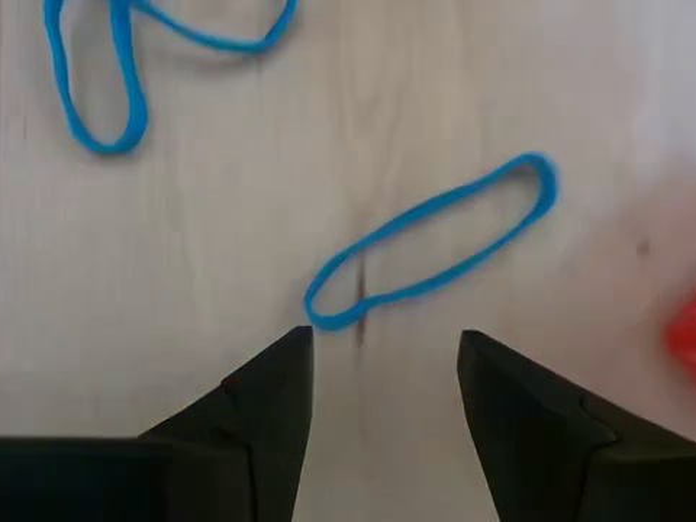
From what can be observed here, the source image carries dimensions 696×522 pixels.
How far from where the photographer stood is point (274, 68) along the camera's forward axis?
145 millimetres

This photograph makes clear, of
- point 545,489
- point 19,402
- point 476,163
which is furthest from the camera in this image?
point 476,163

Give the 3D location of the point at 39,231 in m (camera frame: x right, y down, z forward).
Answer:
(-0.086, -0.008, 0.128)

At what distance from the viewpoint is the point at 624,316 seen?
0.477 feet

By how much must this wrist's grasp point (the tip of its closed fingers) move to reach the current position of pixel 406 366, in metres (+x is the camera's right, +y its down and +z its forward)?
(0.009, 0.010, 0.025)

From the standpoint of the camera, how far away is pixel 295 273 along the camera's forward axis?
0.135 m

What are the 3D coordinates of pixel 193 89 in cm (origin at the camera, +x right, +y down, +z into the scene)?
(-4.7, -5.2, 14.0)

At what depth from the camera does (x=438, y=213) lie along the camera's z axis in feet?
0.471

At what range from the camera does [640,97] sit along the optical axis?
160 mm

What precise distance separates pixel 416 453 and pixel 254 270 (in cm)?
6.9

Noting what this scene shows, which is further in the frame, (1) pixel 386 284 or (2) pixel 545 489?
(1) pixel 386 284

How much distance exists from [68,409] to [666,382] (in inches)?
6.77

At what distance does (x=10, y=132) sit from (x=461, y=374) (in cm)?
13.9

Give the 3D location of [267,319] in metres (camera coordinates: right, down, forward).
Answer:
(-0.023, 0.016, 0.131)

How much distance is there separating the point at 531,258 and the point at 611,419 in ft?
0.278

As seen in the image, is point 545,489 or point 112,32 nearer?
point 545,489

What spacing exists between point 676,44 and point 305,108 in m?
0.134

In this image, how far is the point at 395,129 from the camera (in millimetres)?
146

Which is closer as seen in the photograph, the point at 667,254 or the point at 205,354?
the point at 205,354

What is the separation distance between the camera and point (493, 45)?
0.513 feet

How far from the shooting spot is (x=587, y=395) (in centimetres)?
7.4

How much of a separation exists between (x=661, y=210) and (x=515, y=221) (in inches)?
2.00

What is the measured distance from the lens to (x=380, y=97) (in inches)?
5.82

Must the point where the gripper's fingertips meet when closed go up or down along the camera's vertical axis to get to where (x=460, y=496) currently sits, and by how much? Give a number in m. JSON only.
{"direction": "down", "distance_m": 0.045}

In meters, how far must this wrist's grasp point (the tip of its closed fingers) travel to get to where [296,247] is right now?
0.043

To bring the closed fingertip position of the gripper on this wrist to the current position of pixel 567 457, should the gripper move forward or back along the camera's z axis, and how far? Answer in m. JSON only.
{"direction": "back", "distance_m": 0.045}

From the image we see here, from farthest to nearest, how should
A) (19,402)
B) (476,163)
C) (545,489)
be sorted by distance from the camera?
(476,163)
(19,402)
(545,489)
